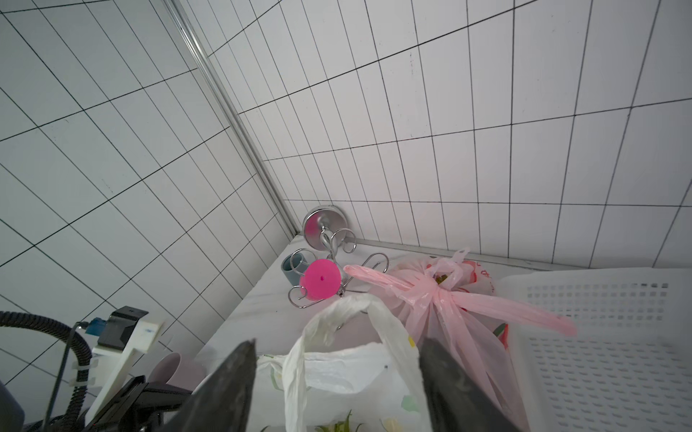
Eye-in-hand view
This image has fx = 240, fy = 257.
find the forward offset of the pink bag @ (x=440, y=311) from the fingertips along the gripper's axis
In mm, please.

180

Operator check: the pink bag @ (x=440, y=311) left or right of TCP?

right

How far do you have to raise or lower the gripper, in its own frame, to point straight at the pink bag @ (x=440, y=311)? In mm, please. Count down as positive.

169

